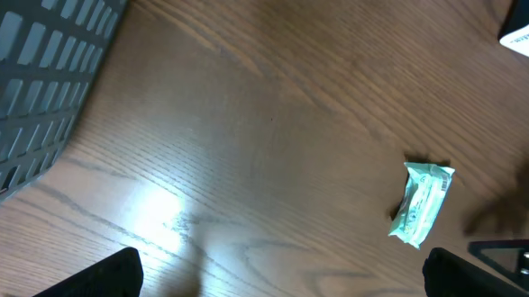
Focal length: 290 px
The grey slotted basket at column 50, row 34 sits 213 millimeters from the gripper's fingertips.
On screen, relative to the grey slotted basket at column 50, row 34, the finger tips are lower.
